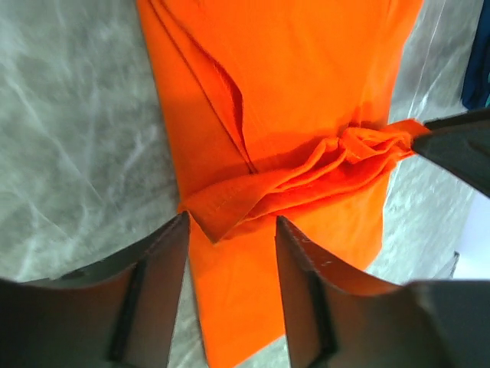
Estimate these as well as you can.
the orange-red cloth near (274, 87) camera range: 182 mm
